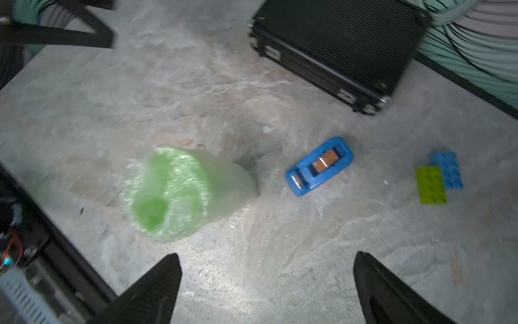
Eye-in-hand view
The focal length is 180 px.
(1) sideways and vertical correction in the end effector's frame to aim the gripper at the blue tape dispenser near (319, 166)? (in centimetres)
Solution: It's 9.9 cm right and 6.6 cm down in the gripper's frame.
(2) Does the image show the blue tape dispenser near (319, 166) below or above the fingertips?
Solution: The blue tape dispenser near (319, 166) appears above the fingertips in the image.
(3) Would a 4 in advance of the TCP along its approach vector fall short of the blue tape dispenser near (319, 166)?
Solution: yep
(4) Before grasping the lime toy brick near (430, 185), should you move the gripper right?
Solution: yep
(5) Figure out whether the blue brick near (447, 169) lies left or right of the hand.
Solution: Hmm, right.
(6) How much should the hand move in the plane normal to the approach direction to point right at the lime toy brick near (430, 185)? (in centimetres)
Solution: The alignment correction needed for the lime toy brick near (430, 185) in the end effector's frame is 30.6 cm right and 9.8 cm down.
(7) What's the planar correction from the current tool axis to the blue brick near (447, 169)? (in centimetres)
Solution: The sideways and vertical offset from the gripper's axis to the blue brick near (447, 169) is 34.1 cm right and 7.6 cm down.
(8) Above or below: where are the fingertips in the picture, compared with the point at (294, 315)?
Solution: In the picture, the fingertips are above the point at (294, 315).
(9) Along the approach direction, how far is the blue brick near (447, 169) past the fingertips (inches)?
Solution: About 9.2 in along the axis.
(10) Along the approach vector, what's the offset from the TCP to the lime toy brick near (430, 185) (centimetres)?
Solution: Something like 21.7 cm.
